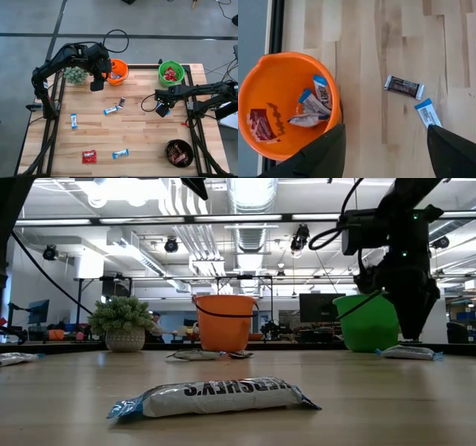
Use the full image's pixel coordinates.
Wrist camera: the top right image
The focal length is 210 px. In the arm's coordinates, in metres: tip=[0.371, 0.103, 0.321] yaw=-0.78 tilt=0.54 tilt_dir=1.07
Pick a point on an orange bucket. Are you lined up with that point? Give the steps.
Orange bucket: pixel (283, 104)
Spot straight below the gripper: (401, 133)
Gap right in the image ≈ -0.232 m
Gap up in the image ≈ 0.058 m
Image right, in the arm's axes = (cos(yaw), sin(yaw)) = (cos(-0.78), sin(-0.78)) = (0.711, -0.703)
Image up, in the arm's axes = (-sin(yaw), cos(yaw)) = (0.703, 0.711)
Move = gap right * image right + gap up * image up = -0.232 * (0.711, -0.703) + 0.058 * (0.703, 0.711) = (-0.124, 0.204) m
Target = tip + move = (0.371, 0.103) + (-0.124, 0.204) = (0.247, 0.307) m
Distance to move = sqrt((-0.124)^2 + 0.204^2) = 0.239 m
Lined up (within 0.02 m)? 0.239 >= 0.02, so no
